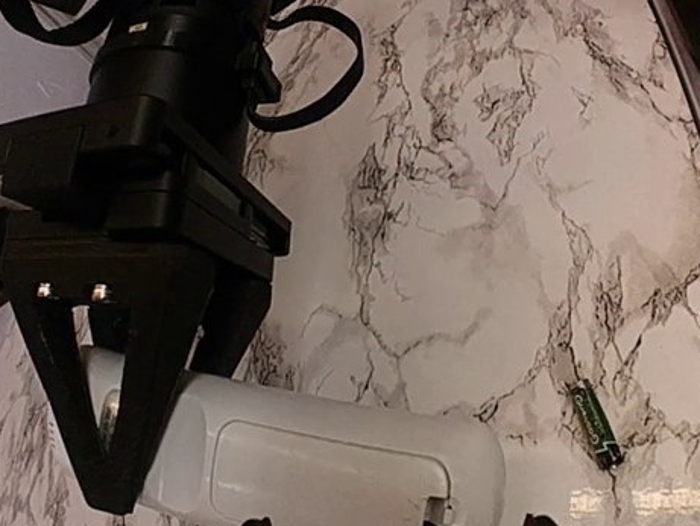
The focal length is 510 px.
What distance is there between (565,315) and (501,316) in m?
0.03

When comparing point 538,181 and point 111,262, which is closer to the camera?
point 111,262

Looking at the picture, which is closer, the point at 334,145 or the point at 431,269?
the point at 431,269

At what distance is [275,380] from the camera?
0.30m

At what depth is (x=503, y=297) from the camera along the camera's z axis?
0.840 ft

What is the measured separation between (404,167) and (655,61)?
7.20 inches

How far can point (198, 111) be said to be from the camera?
0.14 m

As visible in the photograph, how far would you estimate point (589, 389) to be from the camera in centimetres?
20.6

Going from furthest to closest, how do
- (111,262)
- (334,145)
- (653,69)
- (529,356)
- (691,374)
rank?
(334,145) > (653,69) > (529,356) > (691,374) > (111,262)

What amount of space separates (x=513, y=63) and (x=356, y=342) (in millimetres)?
220

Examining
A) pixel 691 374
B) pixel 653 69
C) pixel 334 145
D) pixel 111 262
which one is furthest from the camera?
pixel 334 145

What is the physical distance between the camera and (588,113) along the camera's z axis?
0.920ft

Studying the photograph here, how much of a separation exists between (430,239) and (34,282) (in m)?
0.22

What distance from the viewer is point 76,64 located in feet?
2.25

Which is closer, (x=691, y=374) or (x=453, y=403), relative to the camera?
(x=691, y=374)

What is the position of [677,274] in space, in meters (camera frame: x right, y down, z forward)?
(0.159, 0.005, 0.214)

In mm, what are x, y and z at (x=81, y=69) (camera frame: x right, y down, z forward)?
(-424, -302, 694)

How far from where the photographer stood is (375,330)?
0.933 feet

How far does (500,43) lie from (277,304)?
24.6cm

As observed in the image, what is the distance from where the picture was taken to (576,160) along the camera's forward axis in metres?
0.27

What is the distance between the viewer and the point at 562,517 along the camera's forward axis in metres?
0.19

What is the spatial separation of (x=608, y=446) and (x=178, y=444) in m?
0.17

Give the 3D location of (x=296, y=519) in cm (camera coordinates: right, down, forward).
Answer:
(-1.4, 6.4, 11.8)
